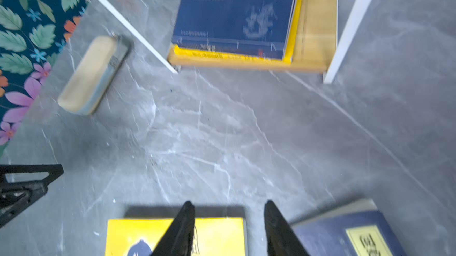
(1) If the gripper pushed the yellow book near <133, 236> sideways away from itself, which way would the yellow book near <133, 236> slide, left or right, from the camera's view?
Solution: left
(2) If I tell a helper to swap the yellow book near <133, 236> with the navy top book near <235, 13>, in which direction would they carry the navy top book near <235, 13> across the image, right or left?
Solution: left
